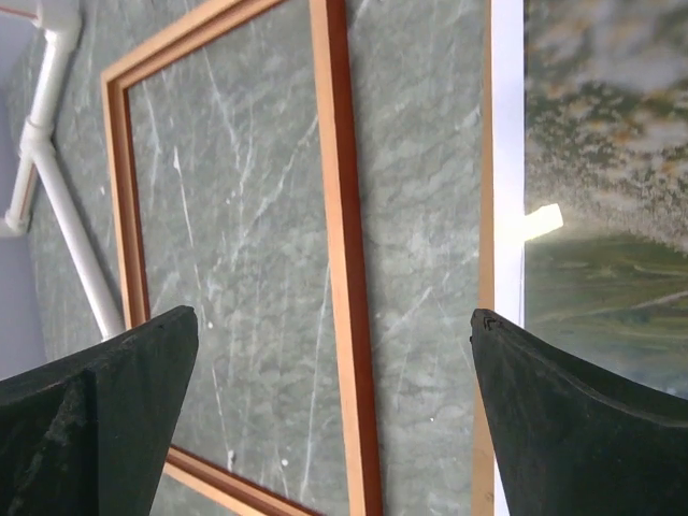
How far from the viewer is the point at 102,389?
0.302 feet

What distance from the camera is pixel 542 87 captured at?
22.5 centimetres

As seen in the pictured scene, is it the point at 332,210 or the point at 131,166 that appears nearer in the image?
the point at 332,210

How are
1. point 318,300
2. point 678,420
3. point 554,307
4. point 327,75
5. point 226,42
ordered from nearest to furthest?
point 678,420
point 554,307
point 327,75
point 318,300
point 226,42

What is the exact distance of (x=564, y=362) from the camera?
0.10 m

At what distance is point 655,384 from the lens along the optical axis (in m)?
0.21

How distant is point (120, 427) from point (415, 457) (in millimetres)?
241

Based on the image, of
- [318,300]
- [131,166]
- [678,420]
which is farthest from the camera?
[131,166]

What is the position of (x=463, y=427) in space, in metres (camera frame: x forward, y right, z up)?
(0.275, 0.071, -0.100)

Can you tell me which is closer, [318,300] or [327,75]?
[327,75]

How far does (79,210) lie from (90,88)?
161 millimetres

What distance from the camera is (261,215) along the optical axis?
0.38 meters

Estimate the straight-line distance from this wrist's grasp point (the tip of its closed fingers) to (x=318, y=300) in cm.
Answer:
19.7

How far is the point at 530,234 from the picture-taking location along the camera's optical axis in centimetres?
23.7

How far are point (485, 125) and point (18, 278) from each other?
0.84 metres

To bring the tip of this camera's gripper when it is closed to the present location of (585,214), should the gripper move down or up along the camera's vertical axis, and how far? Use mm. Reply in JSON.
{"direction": "up", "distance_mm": 39}

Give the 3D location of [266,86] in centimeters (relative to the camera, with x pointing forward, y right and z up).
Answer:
(36.1, -6.0, 13.3)

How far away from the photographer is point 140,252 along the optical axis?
0.52m

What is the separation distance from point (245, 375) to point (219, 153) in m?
0.20

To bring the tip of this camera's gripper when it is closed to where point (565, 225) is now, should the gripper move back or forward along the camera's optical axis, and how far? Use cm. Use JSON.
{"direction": "forward", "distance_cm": 7.6}

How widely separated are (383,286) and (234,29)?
9.68 inches

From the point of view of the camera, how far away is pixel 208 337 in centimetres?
45.1

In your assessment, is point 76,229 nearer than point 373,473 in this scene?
No

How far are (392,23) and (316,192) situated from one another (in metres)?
0.12

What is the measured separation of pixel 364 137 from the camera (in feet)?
0.99

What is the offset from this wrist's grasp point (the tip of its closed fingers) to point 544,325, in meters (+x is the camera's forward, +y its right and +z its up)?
(0.087, 0.106, -0.016)

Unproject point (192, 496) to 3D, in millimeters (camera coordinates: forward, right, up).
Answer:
(502, -163, -256)
